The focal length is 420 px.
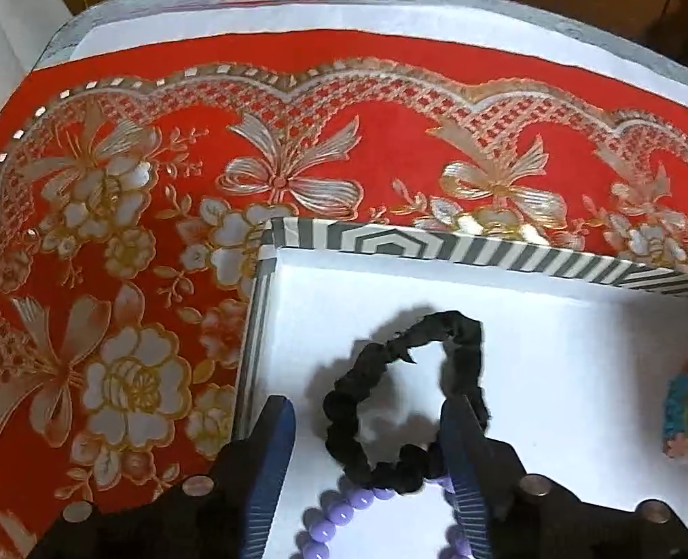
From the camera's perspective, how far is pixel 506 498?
7.1 cm

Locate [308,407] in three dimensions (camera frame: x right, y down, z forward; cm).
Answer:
(-1.3, 4.7, 14.8)

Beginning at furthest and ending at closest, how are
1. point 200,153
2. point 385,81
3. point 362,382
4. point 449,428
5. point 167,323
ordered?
point 385,81 > point 200,153 > point 167,323 > point 362,382 > point 449,428

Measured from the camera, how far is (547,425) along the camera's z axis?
14.7cm

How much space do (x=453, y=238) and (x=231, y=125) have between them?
0.135 metres

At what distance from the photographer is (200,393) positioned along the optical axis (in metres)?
0.150

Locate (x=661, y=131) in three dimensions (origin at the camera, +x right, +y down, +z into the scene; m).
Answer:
(0.245, -0.120, 0.242)

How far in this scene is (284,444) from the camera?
0.349 ft

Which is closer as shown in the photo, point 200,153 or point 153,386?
point 153,386

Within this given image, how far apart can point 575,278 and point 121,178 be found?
22.1 centimetres

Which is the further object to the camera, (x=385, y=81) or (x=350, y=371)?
(x=385, y=81)

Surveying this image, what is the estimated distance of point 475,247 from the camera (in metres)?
0.147

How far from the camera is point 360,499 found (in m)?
0.131

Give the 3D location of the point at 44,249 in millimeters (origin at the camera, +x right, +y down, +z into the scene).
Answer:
(-152, -17, 172)

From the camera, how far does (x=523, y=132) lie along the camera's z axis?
0.719 feet

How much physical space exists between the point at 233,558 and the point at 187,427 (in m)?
0.090

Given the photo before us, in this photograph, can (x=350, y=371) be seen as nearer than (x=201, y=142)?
Yes

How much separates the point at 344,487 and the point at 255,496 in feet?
0.224

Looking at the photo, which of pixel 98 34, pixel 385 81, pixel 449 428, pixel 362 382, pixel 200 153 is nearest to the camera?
pixel 449 428

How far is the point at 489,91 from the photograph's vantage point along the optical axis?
0.233m

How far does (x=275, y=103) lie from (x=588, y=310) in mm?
193

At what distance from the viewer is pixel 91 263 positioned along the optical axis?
0.558 feet

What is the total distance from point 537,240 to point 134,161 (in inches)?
8.24
